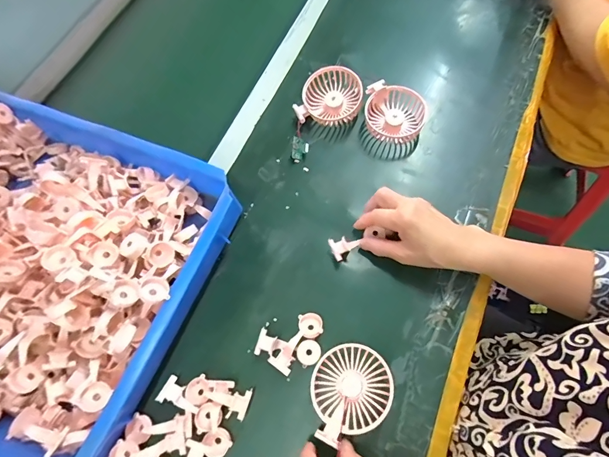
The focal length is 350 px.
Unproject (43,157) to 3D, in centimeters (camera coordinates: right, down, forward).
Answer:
(-38.8, -10.7, 57.2)

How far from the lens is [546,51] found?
0.555 m

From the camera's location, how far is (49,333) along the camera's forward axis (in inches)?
16.57

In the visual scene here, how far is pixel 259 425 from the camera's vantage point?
42.3 cm

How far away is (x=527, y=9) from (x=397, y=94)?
1.000ft

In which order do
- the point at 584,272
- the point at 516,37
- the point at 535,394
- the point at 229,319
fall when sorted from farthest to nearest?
1. the point at 516,37
2. the point at 229,319
3. the point at 584,272
4. the point at 535,394

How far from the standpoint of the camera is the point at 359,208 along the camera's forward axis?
49.6 centimetres

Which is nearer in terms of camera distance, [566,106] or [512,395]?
[512,395]

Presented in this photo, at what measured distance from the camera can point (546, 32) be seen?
1.849 ft

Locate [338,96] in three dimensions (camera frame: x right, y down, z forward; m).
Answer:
(0.053, -0.202, 0.536)

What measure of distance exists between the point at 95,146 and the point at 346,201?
38.0 centimetres

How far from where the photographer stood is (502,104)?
1.717 ft

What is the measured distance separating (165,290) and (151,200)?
0.415 feet

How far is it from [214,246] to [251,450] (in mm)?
244

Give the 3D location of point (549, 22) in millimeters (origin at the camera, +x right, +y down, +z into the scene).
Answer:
(427, -359, 573)

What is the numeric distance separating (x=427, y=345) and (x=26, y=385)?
1.469ft

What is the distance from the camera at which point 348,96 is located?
1.796 feet

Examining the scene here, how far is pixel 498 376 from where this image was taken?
349 mm

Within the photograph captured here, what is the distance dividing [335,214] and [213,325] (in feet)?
0.704

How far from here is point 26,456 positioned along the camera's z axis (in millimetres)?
384

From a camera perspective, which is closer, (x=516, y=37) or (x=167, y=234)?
(x=167, y=234)

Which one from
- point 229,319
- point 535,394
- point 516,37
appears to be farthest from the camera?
point 516,37

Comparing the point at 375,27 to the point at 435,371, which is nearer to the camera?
the point at 435,371
